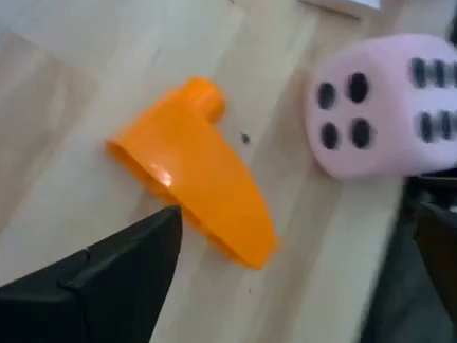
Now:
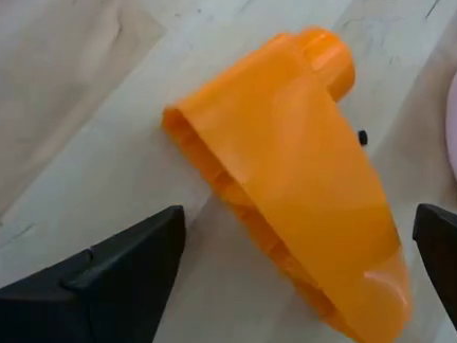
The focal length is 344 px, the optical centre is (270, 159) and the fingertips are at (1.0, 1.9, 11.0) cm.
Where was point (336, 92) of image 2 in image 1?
[212, 119]
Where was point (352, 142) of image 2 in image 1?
[226, 145]
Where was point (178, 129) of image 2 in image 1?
[117, 152]
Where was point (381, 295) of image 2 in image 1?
[257, 231]
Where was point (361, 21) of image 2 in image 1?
[237, 59]
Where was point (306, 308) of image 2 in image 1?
[219, 251]
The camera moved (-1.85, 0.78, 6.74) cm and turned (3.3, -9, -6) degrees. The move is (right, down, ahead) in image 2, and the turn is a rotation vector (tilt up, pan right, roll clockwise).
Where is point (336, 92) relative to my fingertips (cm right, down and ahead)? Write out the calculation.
Match in image 1: (212, 119)
Lens distortion: small
Corrected for the turn = (212, 119) rotated by (-3.3, 9, 6) degrees = (270, 136)
Parallax in x = 270 - 336 = -66 px
Pixels from centre = 270 - 270 = 0 px
Depth = (focal length × move right - pixels from centre × move ahead) / parallax = (344 × (-1.85) - 0 × 6.74) / (-66) = (-636.4 - 0) / (-66) = -636.4 / (-66) = 9.6 cm
Right of the camera = (x - centre x) × depth / focal length = (336 - 270) × 9.6 / 344 = 1.8 cm
Down from the camera = (y - centre y) × depth / focal length = (92 - 159) × 9.6 / 344 = -1.9 cm
Offset = (right, down, depth) - fingertips = (1.8, -1.9, 9.6) - (1.0, 1.9, 11.0) = (0.8, -3.8, -1.4) cm
Is that point where the fingertips would close? no
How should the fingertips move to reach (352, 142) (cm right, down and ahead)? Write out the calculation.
Match in image 1: (226, 145)
Lens distortion: small
Corrected for the turn = (226, 145) rotated by (-3.3, 9, 6) degrees = (281, 163)
Parallax in x = 281 - 352 = -71 px
Pixels from centre = 281 - 270 = 11 px
Depth = (focal length × move right - pixels from centre × move ahead) / parallax = (344 × (-1.85) - 11 × 6.74) / (-71) = (-636.4 - 74.14) / (-71) = -710.54 / (-71) = 10.0 cm
Right of the camera = (x - centre x) × depth / focal length = (352 - 270) × 10.0 / 344 = 2.4 cm
Down from the camera = (y - centre y) × depth / focal length = (142 - 159) × 10.0 / 344 = -0.5 cm
Offset = (right, down, depth) - fingertips = (2.4, -0.5, 10.0) - (1.0, 1.9, 11.0) = (1.4, -2.4, -1.0) cm
Is that point where the fingertips would close? no
